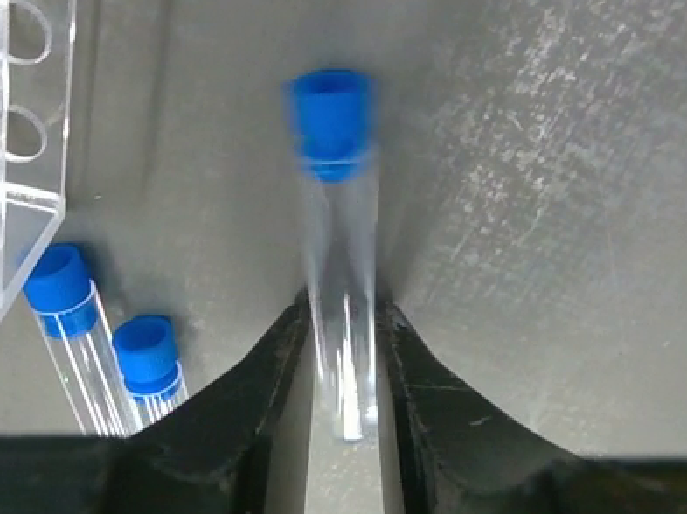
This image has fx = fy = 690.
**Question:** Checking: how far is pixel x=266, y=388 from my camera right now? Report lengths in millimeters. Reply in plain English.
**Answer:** Maybe 96 millimeters.

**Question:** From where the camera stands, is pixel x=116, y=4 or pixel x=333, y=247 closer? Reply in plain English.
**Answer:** Pixel x=116, y=4 is in front.

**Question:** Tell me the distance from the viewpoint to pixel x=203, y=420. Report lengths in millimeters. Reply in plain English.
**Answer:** Somewhere near 84 millimeters.

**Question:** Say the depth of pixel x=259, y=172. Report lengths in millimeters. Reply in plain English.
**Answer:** Approximately 130 millimeters.

